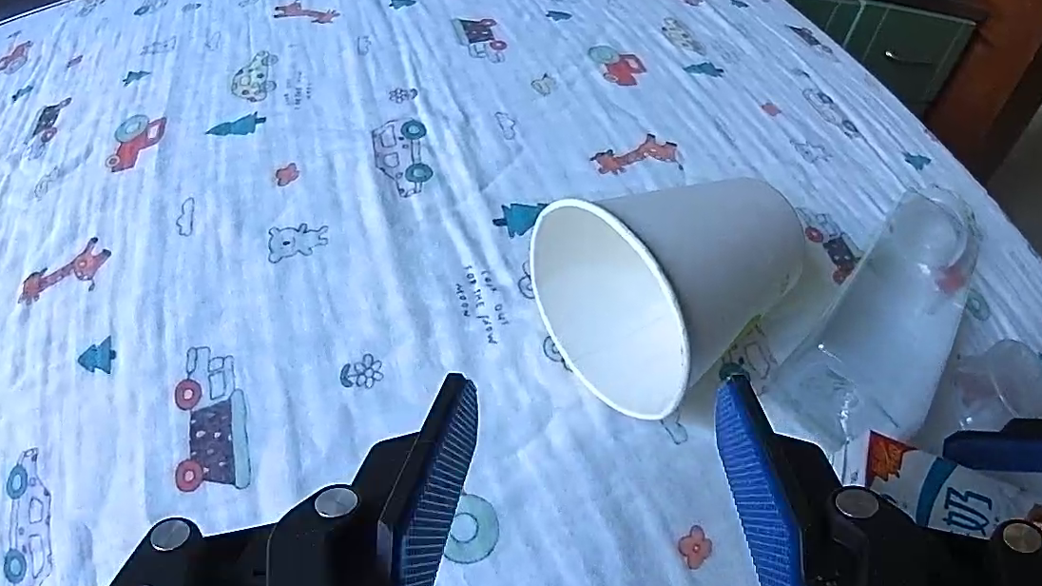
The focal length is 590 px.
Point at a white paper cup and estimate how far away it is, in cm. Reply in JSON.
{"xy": [658, 267], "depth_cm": 16.0}
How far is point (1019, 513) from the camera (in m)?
0.15
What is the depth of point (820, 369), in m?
0.19
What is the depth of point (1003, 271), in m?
0.31
